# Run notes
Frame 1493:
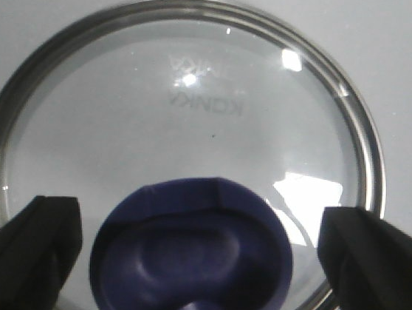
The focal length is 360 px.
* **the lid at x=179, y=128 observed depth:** 16 centimeters
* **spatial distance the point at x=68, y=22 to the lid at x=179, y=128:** 6 centimeters
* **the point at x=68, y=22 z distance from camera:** 14 centimeters
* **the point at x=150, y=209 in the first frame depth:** 11 centimeters
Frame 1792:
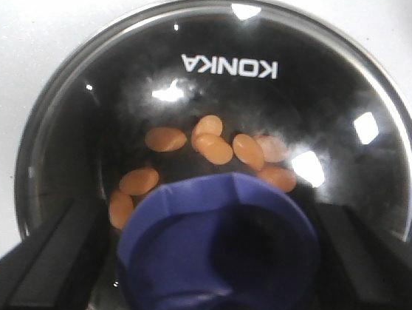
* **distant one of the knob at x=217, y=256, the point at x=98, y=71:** the point at x=98, y=71
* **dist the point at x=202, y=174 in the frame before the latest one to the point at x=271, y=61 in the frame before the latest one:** 6 centimeters
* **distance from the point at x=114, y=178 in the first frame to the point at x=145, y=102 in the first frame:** 4 centimeters
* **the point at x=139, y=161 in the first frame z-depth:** 16 centimeters
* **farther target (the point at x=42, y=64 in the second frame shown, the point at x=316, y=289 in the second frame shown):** the point at x=42, y=64 in the second frame shown
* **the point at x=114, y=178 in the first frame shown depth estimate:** 16 centimeters
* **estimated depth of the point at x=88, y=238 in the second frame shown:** 9 centimeters
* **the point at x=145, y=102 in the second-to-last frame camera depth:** 15 centimeters
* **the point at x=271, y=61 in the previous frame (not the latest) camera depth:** 15 centimeters
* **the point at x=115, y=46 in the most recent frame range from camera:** 17 centimeters
